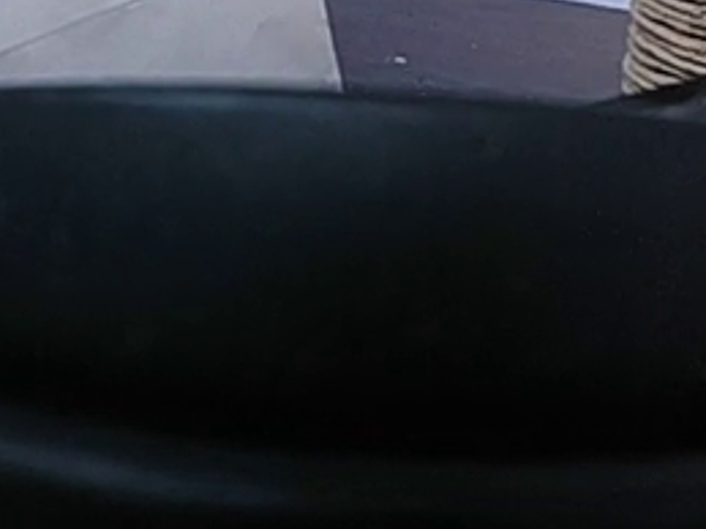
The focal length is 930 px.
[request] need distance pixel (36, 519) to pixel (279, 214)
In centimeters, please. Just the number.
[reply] 1.4
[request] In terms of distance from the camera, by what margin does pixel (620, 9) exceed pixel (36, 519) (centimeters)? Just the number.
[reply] 56.5
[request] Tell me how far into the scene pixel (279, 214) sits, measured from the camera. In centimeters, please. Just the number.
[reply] 3.4
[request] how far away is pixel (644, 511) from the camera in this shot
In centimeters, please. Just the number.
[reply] 3.0
